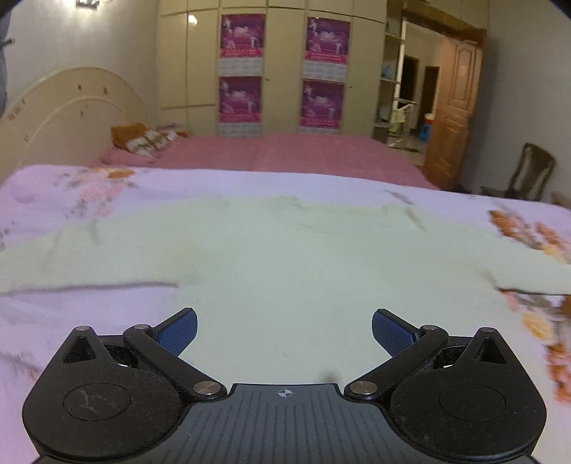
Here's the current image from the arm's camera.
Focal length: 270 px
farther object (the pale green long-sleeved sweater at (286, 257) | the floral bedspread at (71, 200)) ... the floral bedspread
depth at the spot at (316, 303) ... 22.8 centimeters
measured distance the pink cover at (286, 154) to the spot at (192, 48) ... 158.2 centimeters
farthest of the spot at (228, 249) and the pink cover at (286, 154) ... the pink cover at (286, 154)
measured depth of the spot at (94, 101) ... 109.3 centimeters
